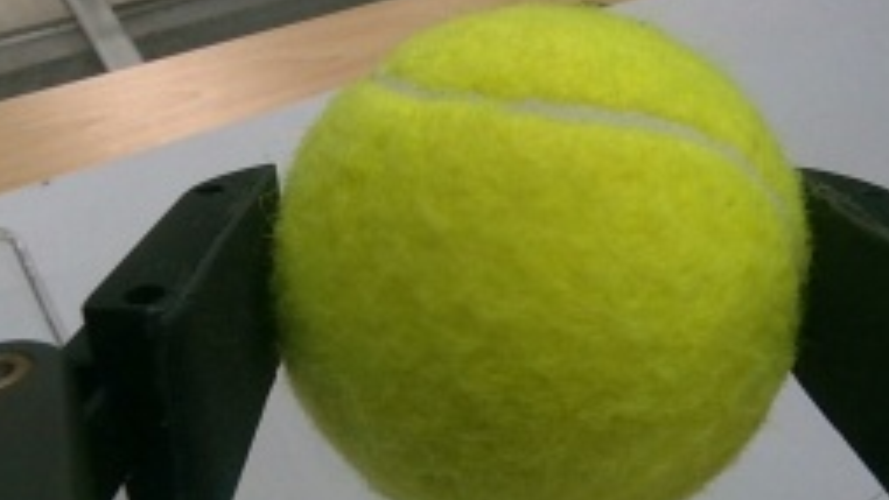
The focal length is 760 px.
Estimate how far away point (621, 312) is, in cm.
8.1
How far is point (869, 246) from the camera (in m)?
0.091
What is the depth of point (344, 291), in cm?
8.9
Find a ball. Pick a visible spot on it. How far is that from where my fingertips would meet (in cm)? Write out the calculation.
Where the fingertips would meet: at (516, 253), depth: about 10.8 cm
Ball: at (537, 270), depth: about 8.0 cm
Ahead = object depth - fingertip depth = 8.0 - 10.8 = -2.8 cm
Right of the fingertips: about 0.1 cm
Down from the fingertips: about 0.3 cm
Total distance = sqrt(ahead^2 + right^2 + down^2) = sqrt((-2.8)^2 + 0.1^2 + 0.3^2) = 2.8 cm
